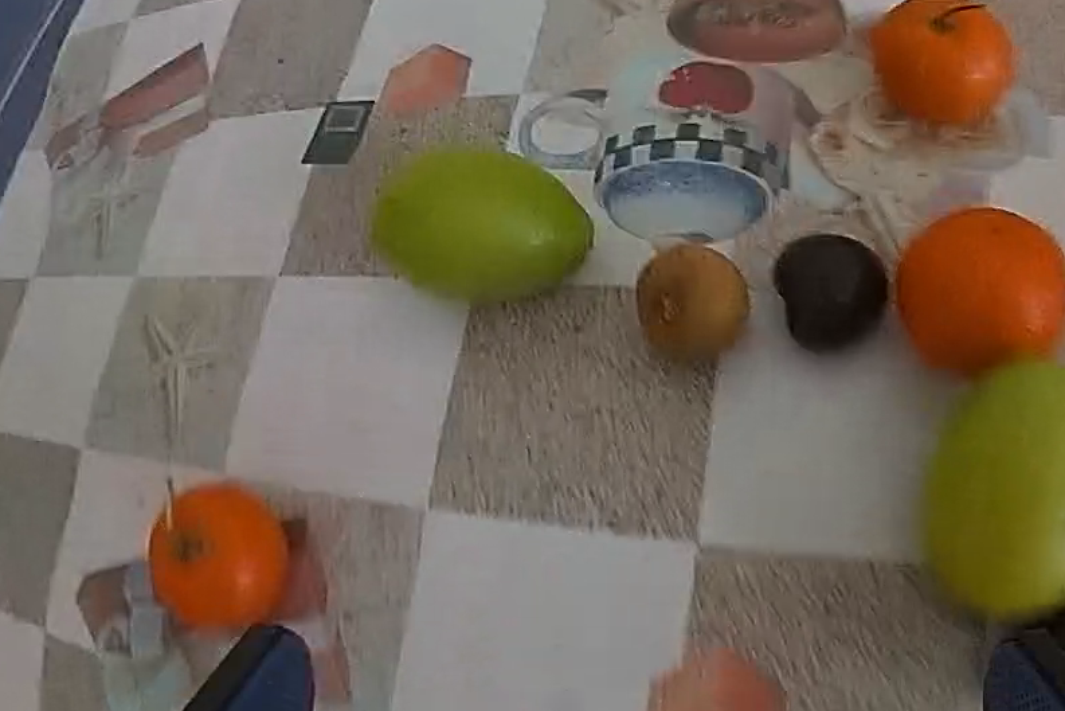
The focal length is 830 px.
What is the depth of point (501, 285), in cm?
19.3
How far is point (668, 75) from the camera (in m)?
0.23
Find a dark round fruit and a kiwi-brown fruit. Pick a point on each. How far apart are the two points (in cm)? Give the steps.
Dark round fruit: pixel (831, 284), depth: about 17.8 cm
Kiwi-brown fruit: pixel (690, 296), depth: about 17.7 cm
Offset in the image plane: about 3.1 cm
Depth offset = 17.8 - 17.7 = 0.1 cm
Total distance = sqrt(offset in the image plane^2 + depth offset^2) = sqrt(3.1^2 + 0.1^2) = 3.1 cm
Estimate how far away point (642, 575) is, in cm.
18.2
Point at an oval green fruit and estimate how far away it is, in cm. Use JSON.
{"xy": [1026, 472], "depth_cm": 13.8}
